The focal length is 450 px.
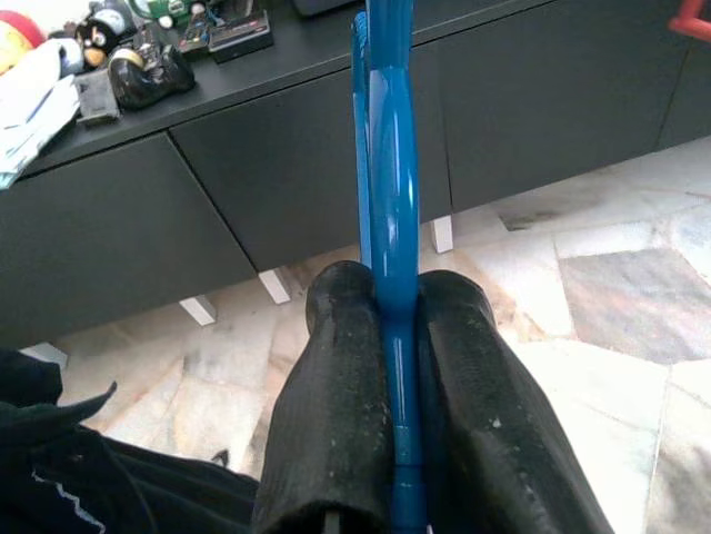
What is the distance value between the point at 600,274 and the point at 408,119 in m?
0.991

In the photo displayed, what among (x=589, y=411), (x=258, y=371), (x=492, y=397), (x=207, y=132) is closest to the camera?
(x=492, y=397)

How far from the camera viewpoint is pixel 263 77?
1.996ft

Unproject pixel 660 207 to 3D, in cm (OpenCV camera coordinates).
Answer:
(66.8, -13.2, 101.4)

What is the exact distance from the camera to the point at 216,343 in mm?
1050

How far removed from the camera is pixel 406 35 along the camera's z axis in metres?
0.087

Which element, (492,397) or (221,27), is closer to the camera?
(492,397)

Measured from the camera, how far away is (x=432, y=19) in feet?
1.966

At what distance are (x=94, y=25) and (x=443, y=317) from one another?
0.949 metres

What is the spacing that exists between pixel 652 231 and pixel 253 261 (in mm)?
842

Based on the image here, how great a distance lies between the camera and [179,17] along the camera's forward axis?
80.6 cm

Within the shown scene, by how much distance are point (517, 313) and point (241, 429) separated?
606mm

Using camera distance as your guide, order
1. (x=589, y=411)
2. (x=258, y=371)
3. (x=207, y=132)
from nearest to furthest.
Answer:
1. (x=207, y=132)
2. (x=589, y=411)
3. (x=258, y=371)

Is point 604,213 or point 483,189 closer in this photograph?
point 483,189

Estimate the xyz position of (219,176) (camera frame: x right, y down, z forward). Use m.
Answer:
(-0.216, -0.137, 0.689)

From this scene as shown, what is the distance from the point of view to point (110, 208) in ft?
2.253

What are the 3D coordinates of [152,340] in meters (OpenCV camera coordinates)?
(-0.506, 0.180, 1.098)

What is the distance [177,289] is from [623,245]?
3.029ft

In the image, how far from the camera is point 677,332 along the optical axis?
0.839 m

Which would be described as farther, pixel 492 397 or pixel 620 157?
pixel 620 157

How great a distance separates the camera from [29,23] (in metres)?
0.812

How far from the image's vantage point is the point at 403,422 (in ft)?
0.246

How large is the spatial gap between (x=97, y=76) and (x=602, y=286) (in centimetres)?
95.8
